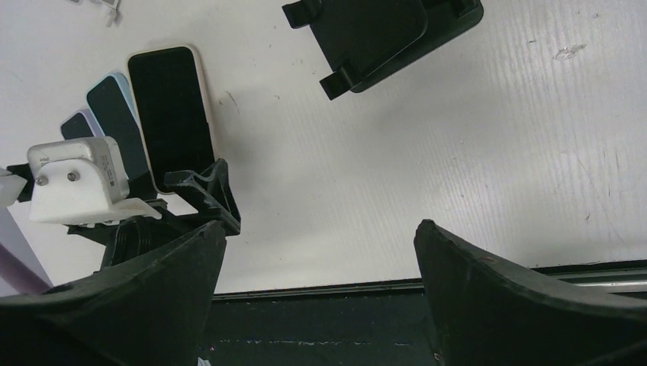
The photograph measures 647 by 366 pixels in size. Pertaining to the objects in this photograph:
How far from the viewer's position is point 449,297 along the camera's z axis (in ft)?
0.355

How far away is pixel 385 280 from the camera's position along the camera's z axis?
13.68 inches

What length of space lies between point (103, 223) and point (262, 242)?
0.185 m

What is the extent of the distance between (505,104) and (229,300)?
1.349 ft

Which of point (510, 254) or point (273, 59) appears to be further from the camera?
point (273, 59)

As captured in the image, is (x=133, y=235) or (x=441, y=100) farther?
(x=441, y=100)

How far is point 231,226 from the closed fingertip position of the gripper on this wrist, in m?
0.171

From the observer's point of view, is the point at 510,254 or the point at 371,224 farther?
the point at 371,224

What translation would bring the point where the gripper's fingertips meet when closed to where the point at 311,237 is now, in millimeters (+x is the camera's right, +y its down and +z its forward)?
(-13, 40, 217)

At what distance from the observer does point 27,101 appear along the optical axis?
49.3 cm

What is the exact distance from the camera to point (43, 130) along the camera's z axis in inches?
19.74

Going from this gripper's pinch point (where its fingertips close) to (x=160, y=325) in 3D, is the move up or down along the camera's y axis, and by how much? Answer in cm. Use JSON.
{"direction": "down", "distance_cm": 2.1}

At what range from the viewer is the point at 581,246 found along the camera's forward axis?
25.9 cm

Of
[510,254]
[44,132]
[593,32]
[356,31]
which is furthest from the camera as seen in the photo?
[44,132]

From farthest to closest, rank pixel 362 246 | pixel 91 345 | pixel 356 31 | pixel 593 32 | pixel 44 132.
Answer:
pixel 44 132 > pixel 362 246 > pixel 593 32 > pixel 356 31 > pixel 91 345

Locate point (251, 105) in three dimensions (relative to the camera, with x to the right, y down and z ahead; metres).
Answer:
(-0.075, -0.083, 0.341)

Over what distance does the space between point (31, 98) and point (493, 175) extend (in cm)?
62.7

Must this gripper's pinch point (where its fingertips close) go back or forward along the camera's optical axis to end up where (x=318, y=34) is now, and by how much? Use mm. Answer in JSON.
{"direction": "forward", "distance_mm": 78}

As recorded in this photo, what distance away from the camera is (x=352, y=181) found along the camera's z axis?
0.323 metres

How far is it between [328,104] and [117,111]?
0.280 metres

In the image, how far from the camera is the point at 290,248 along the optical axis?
38.4cm

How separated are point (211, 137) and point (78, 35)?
22.7 centimetres

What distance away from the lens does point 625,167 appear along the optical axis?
23.1 centimetres

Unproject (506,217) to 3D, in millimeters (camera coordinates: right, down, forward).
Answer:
(154, 27, 276)

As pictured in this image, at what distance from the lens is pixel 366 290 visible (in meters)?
0.361

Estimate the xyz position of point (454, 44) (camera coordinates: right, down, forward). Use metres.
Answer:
(0.099, -0.108, 0.250)

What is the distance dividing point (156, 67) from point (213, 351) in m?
0.422
